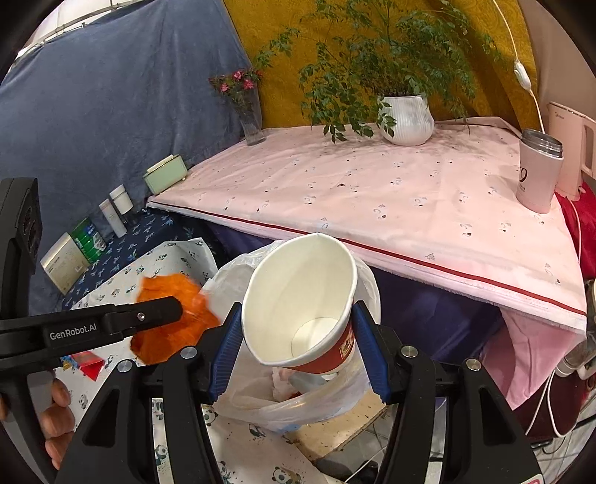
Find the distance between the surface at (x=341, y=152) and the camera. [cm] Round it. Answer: 56 centimetres
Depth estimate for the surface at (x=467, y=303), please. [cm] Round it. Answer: 41 centimetres
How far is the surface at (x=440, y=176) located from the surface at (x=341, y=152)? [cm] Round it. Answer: 29 centimetres
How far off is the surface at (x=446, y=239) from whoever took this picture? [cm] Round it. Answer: 23 centimetres
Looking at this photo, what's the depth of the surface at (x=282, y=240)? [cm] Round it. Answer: 35 centimetres
